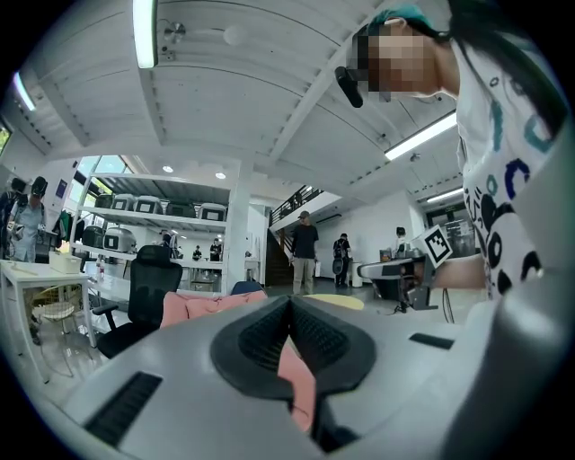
How far does the armchair seen at (207, 306) lie from the point of view of this shot?
A. 0.65 metres
B. 0.42 metres
-> A. 0.65 metres
How far back is the spot at (394, 205) relative to the spot at (240, 195), as seen by the camera?
A. 0.68 metres
B. 0.40 metres
C. 1.17 metres
D. 1.99 metres
-> C. 1.17 metres
Need to know if the spot at (358, 223) is further from the camera than the spot at (226, 163).
A. Yes
B. No
-> A. Yes
Estimate depth: the spot at (386, 163).
A. 1.54 metres
B. 2.21 metres
-> B. 2.21 metres
camera to the spot at (261, 139) distance pls
A. 0.51 metres
B. 1.00 metres
C. 1.94 metres
-> C. 1.94 metres
